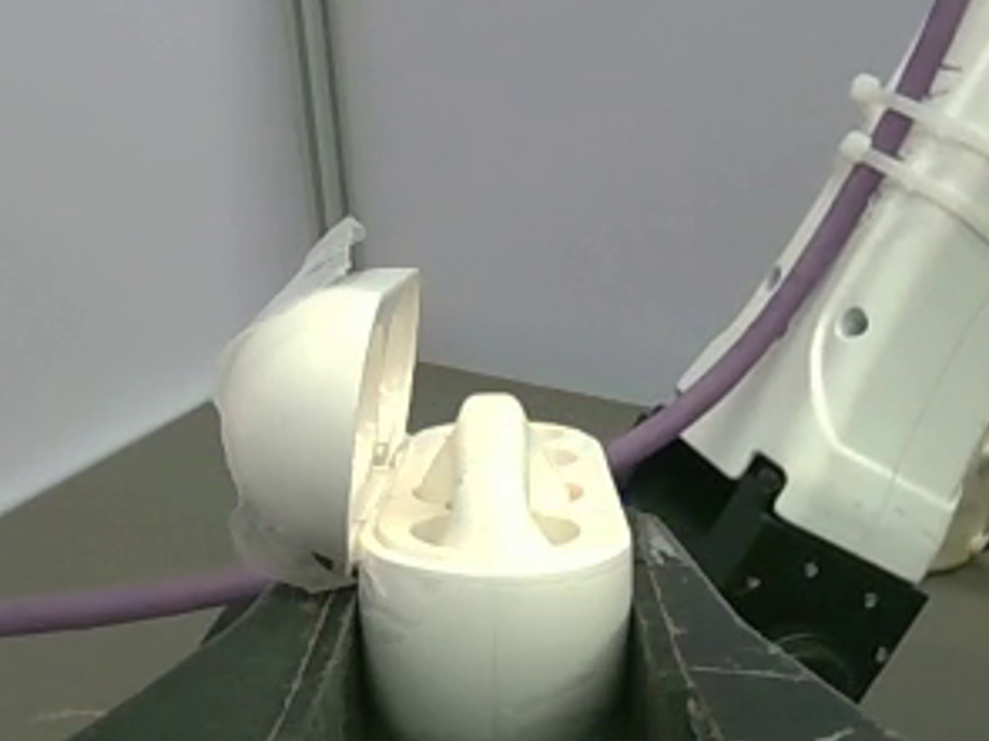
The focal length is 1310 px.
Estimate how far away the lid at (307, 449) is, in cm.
11.3
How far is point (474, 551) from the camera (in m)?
0.106
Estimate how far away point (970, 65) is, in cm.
29.8
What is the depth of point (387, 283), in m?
0.124
